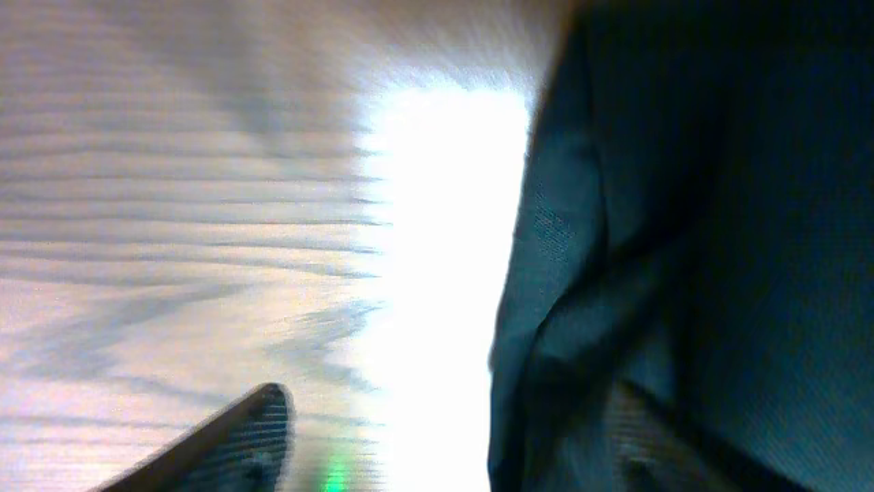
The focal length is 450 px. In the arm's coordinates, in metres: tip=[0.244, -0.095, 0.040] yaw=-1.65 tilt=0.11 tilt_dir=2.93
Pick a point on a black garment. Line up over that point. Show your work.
Black garment: at (690, 287)
Where the gripper would land: (440, 263)
Gap right in the picture ≈ 0.066 m
Gap up in the picture ≈ 0.009 m, after correcting for the viewing angle (in raw pixels, the point is below the landing spot)
Picture right, in the arm's axes = (cos(yaw), sin(yaw)) = (cos(-1.65), sin(-1.65)) = (-0.079, -0.997)
Picture up, in the arm's axes = (-sin(yaw), cos(yaw)) = (0.997, -0.079)
Move = gap right * picture right + gap up * picture up = 0.066 * (-0.079, -0.997) + 0.009 * (0.997, -0.079) = (0.004, -0.067) m
Target = tip + move = (0.244, -0.095) + (0.004, -0.067) = (0.248, -0.162) m
Distance to move = sqrt(0.004^2 + (-0.067)^2) = 0.067 m
Lined up already (within 0.02 m)? 0.067 >= 0.02, so no
